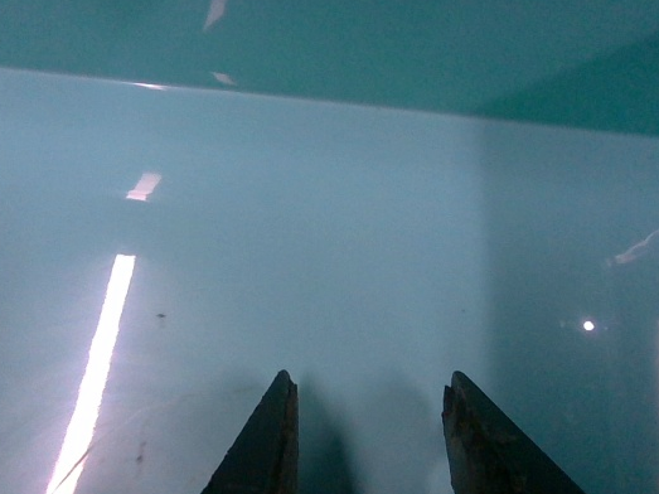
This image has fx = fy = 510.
Q: Q: distance between the point at column 387, row 260 and the point at column 556, row 193? Use centimetres. Tell me briefly.
A: Looks like 4.6 cm.
Q: distance from camera to the point at column 590, row 66? Use centimetres. Tell me briefly.
A: Around 11.0 cm.
Q: Am I right that the point at column 556, row 193 is closer to the camera than the point at column 30, row 476, or not?
A: no
Q: What distance is the point at column 369, row 237 from the camera at? Use centimetres. Tell me briefly.
A: It's 11.6 cm away.
Q: Give the depth of the point at column 553, row 354 relative to the camera. Use centimetres. Tell me briefly.
A: It's 11.1 cm away.
